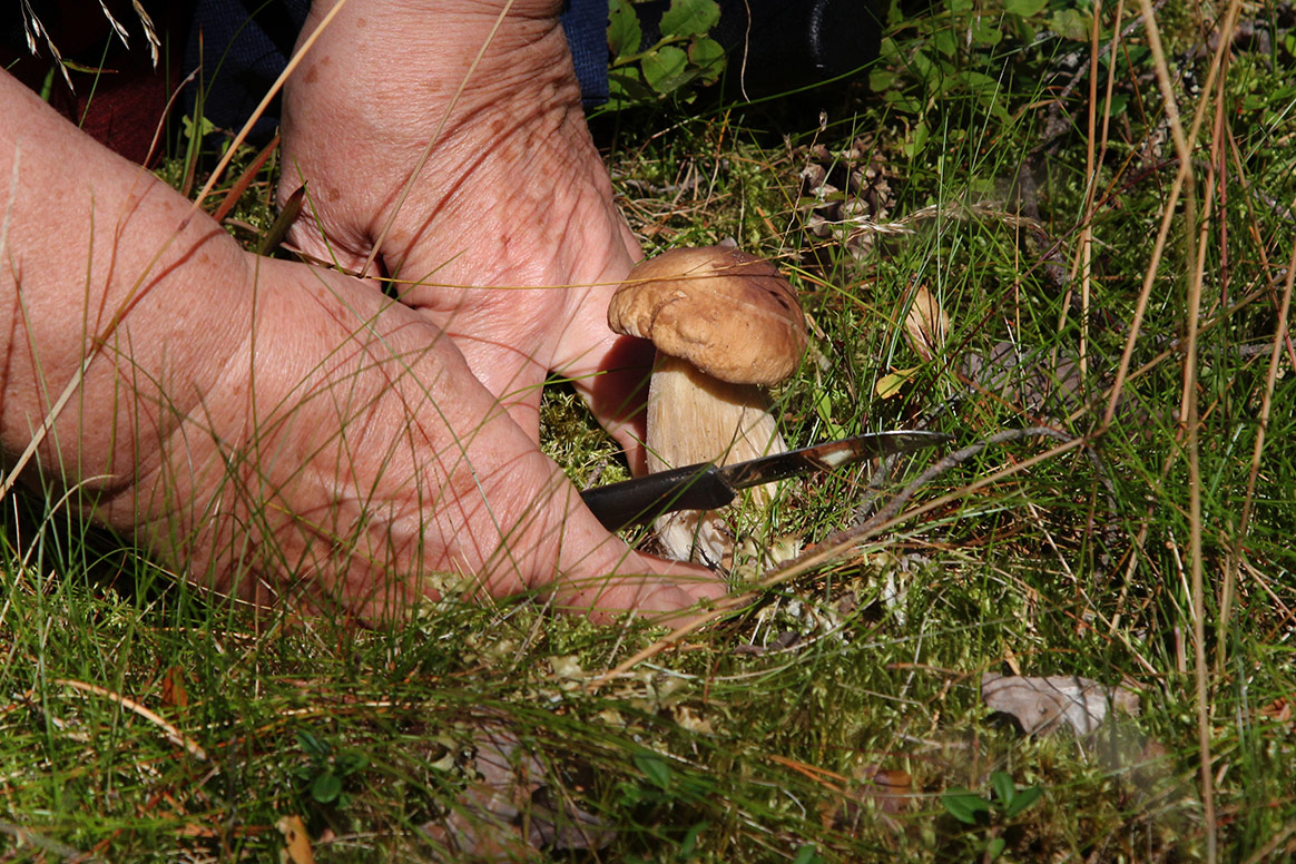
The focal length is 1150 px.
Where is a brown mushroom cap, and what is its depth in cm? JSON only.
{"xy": [714, 314], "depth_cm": 27.9}
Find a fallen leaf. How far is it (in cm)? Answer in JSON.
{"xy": [1056, 700], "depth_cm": 25.2}
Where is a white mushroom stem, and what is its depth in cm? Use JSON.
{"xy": [705, 438], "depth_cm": 30.9}
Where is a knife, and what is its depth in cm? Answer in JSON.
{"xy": [736, 478], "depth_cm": 29.4}
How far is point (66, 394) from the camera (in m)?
0.245
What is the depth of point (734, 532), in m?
0.306
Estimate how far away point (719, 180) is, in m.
0.397
